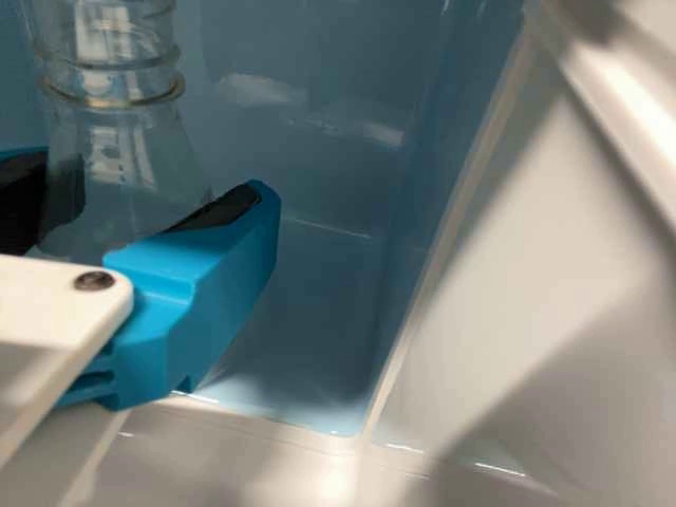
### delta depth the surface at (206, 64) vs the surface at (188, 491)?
6.9 centimeters

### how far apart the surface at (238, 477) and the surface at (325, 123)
16.3 centimeters

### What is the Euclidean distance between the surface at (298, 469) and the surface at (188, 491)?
3.7 centimeters

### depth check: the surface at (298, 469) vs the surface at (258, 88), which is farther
the surface at (258, 88)

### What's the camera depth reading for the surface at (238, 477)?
16.1 centimeters

